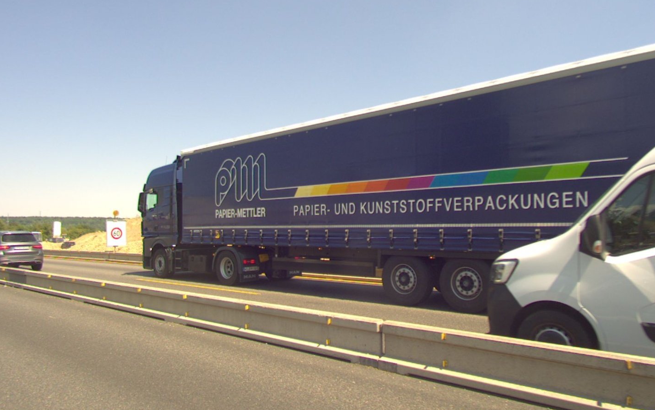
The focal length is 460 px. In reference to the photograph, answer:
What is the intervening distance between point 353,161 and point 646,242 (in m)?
6.25

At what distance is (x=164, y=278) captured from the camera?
15.5 m

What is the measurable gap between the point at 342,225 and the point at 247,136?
156 inches

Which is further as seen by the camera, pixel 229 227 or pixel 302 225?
pixel 229 227

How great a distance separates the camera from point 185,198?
14277 millimetres

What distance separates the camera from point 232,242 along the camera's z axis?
1258 centimetres

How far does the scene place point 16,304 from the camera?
31.7 ft

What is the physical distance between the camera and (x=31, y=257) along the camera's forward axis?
676 inches

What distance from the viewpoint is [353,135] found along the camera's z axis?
9.99 m

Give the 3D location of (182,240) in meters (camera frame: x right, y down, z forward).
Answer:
(-4.53, 1.06, 14.19)

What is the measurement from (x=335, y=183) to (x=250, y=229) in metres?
3.09

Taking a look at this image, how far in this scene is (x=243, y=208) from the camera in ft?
40.4

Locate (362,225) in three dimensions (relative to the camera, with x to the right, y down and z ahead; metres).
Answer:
(0.74, 0.43, 9.74)

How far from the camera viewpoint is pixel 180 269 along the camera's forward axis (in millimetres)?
14175

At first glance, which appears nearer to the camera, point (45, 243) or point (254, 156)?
point (254, 156)

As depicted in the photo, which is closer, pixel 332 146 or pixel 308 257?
pixel 332 146

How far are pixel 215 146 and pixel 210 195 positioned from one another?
137cm

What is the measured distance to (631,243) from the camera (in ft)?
15.3

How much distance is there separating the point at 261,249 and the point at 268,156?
2.39 meters

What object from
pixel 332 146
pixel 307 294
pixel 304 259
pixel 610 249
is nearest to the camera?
pixel 610 249

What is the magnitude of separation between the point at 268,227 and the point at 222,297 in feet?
6.86

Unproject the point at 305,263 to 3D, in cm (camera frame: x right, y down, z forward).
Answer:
(-65, 165, 1324)

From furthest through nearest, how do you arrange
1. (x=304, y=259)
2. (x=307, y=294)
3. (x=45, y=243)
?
(x=45, y=243), (x=304, y=259), (x=307, y=294)
